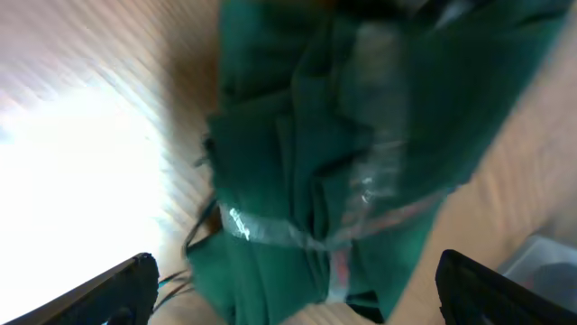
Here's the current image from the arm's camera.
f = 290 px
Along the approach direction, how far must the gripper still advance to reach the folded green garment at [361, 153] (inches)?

0.9 inches.

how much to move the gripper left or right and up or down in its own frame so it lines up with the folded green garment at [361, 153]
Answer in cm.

Right: 2.5 centimetres; up: 3.0 centimetres.

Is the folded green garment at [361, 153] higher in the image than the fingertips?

Yes.

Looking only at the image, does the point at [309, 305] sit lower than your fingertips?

Yes.

